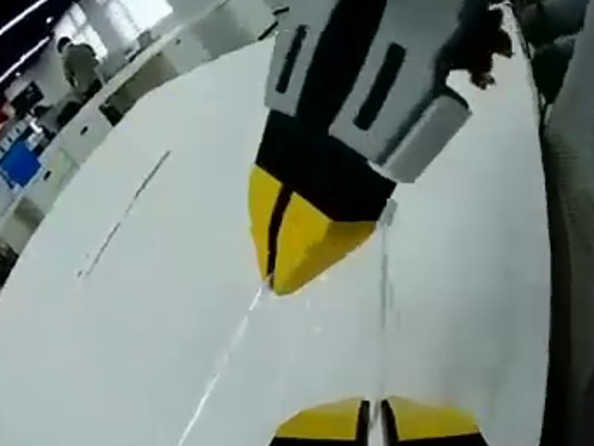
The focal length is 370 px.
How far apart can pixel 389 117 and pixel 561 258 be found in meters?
0.191

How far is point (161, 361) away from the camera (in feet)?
1.018

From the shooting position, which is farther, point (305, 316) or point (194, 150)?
point (194, 150)

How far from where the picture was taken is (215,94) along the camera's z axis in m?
0.742

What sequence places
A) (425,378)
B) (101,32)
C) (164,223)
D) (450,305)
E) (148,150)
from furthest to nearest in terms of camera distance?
(101,32) > (148,150) > (164,223) > (450,305) > (425,378)

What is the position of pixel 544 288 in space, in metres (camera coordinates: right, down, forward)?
(0.149, 0.041, 0.186)

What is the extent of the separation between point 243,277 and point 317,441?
0.833 feet

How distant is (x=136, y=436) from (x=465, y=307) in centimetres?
29.2

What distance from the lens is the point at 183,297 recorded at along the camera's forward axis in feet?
1.154

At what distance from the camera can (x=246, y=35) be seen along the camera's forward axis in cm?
385.2

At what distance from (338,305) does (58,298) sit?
1.698 ft

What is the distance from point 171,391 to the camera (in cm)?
28.1

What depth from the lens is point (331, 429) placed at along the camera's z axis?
85mm

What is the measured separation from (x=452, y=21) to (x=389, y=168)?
0.148 feet

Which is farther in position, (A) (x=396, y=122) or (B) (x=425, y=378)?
(B) (x=425, y=378)

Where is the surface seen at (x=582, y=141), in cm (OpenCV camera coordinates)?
(19.2, -5.8, 19.3)

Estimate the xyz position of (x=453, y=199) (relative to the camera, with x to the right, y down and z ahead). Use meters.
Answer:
(0.120, -0.019, 0.267)

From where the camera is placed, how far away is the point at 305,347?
9.80 inches

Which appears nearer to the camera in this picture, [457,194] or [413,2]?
[413,2]

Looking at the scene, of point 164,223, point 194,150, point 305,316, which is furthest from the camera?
point 194,150

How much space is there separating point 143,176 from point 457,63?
0.636 meters

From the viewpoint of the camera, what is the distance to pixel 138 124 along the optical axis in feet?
3.141

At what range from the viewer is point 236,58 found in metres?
0.889
